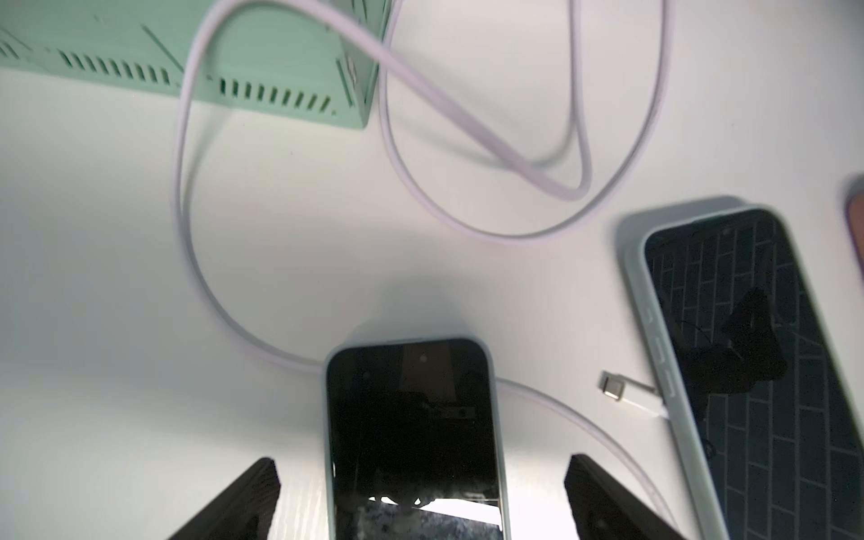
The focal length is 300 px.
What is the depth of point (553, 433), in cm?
13.5
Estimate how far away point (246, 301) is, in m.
0.143
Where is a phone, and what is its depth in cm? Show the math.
Location: (415, 467)
Opposite edges: (328, 447), (498, 437)
Size in pixels = sqrt((498 - 328)^2 + (447 - 437)^2) = 170 px
Physical size ≈ 6.9 cm
Depth = focal length * physical size / size in pixels = 300 * 6.9 / 170 = 12.2 cm
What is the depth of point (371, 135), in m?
0.153
